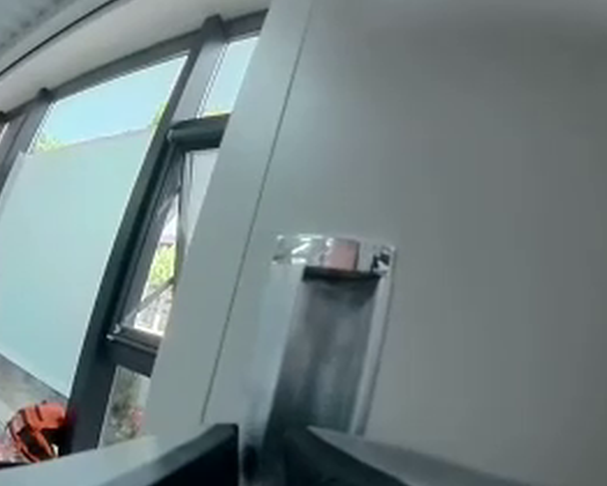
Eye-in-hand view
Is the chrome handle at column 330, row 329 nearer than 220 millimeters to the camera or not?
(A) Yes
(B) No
A
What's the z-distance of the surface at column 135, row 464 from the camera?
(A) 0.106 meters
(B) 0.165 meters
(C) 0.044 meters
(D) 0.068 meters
D
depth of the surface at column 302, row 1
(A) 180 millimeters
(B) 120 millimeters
A
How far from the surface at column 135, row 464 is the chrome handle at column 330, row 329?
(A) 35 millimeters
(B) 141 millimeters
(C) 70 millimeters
C
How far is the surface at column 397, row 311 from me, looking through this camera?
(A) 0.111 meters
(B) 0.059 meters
A
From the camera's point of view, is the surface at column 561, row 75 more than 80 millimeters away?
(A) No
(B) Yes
B
